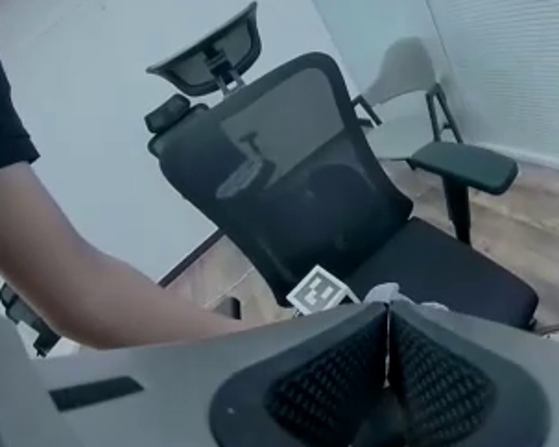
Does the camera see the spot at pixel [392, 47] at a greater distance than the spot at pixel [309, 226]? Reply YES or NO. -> YES
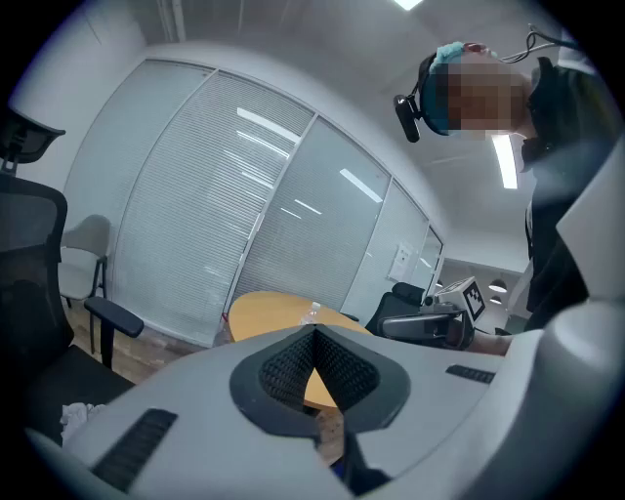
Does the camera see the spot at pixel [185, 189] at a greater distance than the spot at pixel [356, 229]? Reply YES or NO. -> NO
